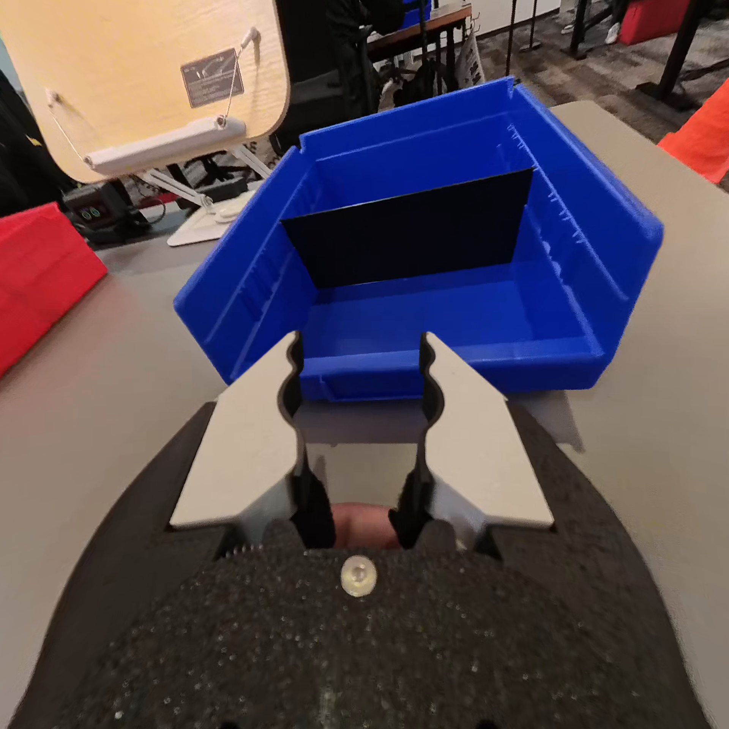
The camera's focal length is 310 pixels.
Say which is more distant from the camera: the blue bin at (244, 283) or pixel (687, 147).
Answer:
Pixel (687, 147), it's more distant.
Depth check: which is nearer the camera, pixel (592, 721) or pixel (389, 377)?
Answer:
That's pixel (592, 721).
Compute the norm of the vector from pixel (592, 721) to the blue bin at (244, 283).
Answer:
~22.5 cm
